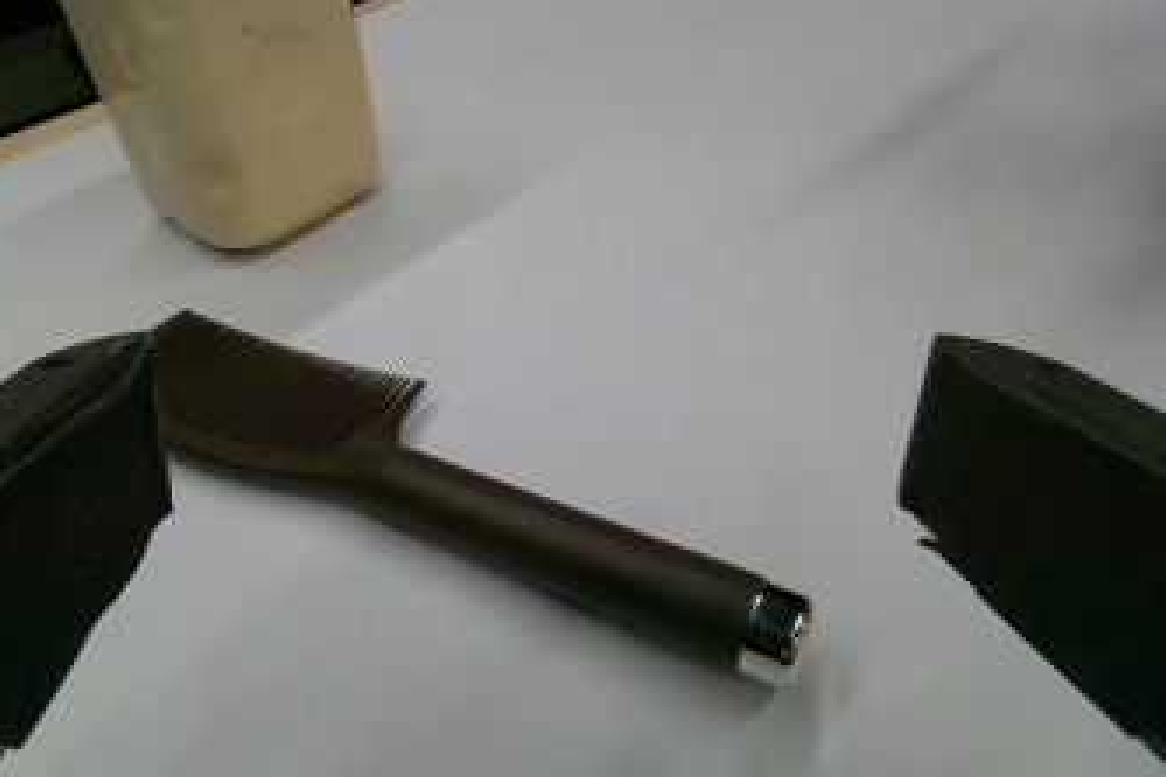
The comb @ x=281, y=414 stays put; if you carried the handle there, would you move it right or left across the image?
left
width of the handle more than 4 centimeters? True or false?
False
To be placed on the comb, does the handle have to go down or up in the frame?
up
